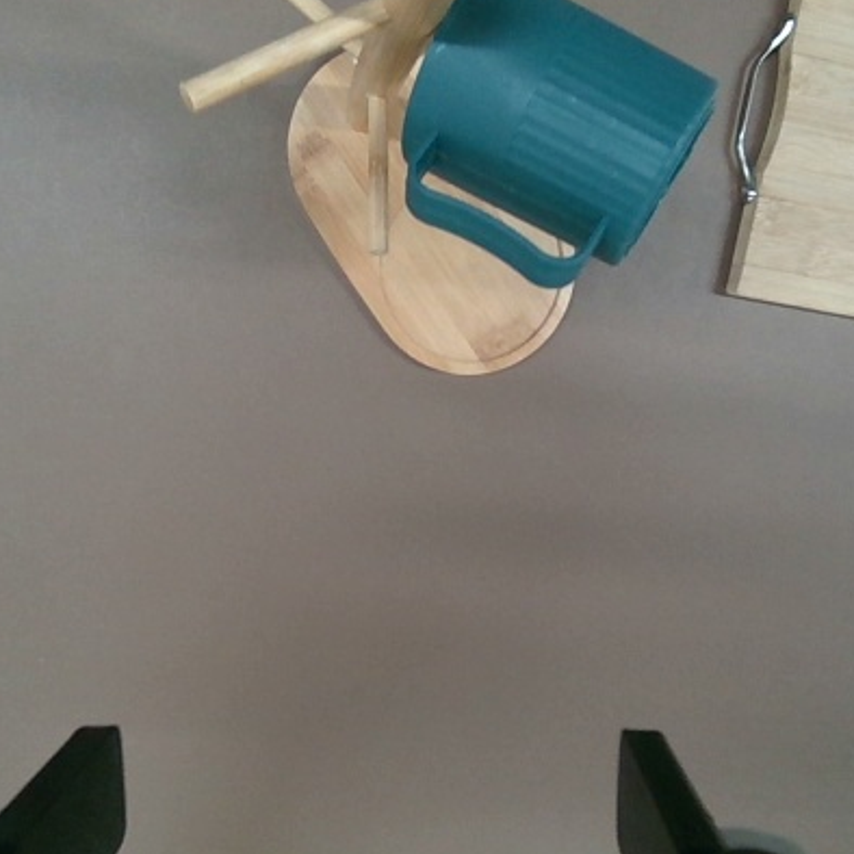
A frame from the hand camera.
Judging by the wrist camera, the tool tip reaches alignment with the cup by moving up.
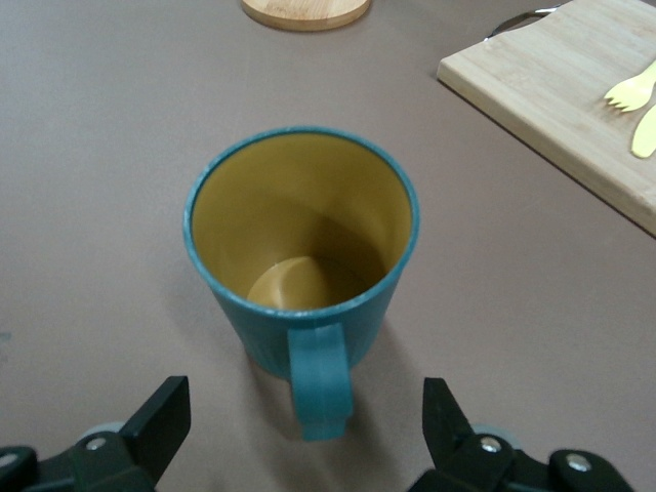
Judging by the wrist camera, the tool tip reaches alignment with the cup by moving up.
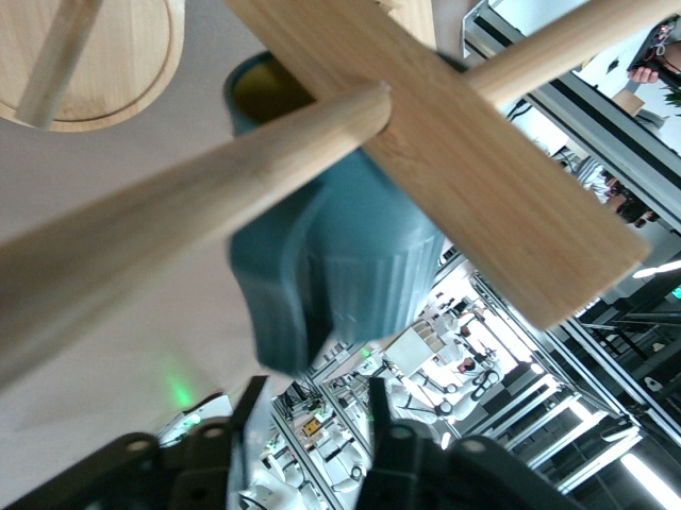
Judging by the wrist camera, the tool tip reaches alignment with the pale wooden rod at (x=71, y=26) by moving up.
